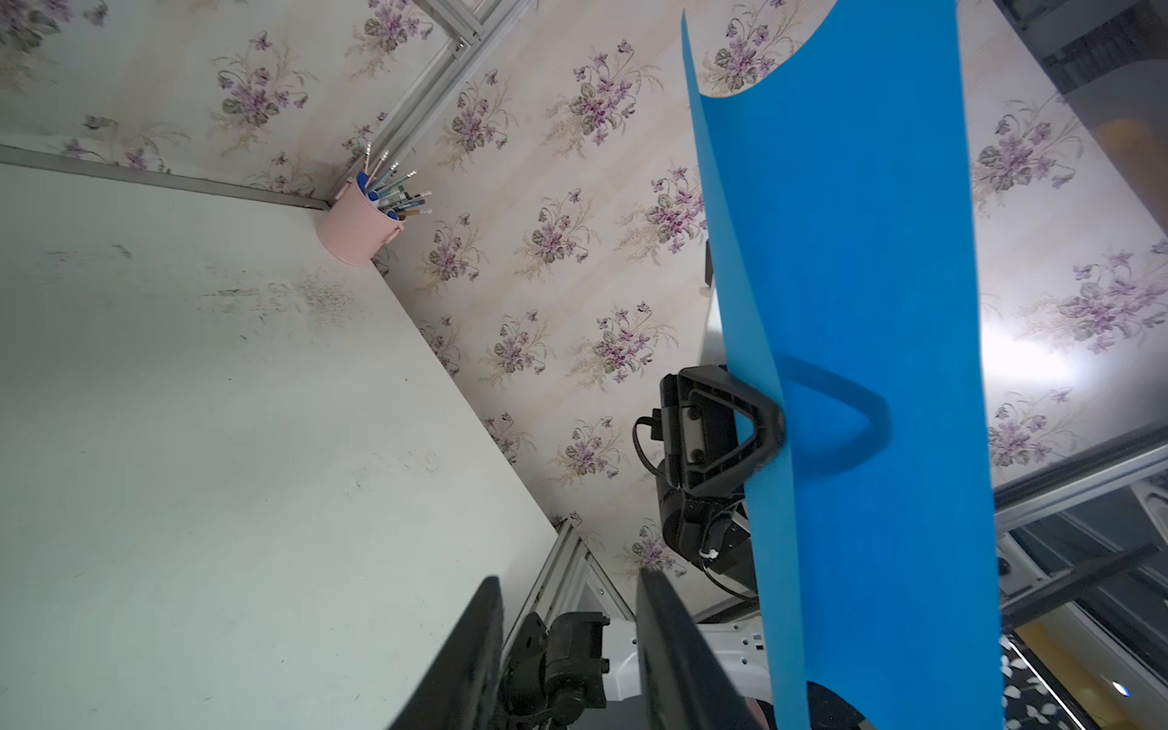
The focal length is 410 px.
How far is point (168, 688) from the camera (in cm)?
30.1
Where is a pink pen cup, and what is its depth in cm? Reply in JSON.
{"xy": [354, 229], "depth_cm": 67.7}
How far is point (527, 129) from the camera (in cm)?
70.9
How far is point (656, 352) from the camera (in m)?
0.726
